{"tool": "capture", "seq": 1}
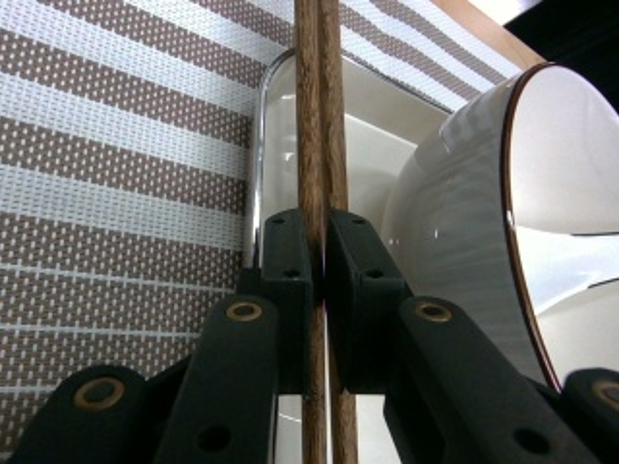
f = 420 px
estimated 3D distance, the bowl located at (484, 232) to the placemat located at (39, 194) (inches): 4
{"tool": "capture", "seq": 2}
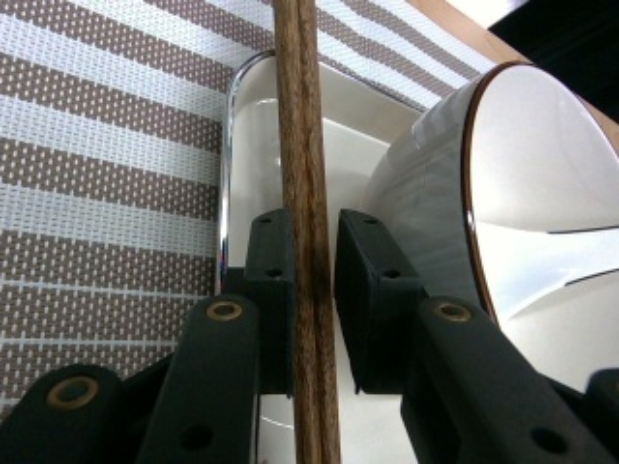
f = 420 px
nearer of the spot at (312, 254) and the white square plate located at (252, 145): spot at (312, 254)
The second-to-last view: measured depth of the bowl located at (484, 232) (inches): 4
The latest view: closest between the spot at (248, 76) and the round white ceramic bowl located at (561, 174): spot at (248, 76)
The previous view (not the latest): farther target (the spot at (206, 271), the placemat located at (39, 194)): spot at (206, 271)
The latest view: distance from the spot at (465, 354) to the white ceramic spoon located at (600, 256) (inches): 4
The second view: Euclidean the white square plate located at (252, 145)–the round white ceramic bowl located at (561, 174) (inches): 4
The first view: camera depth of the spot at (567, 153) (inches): 6
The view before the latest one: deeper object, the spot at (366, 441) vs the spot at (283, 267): spot at (366, 441)
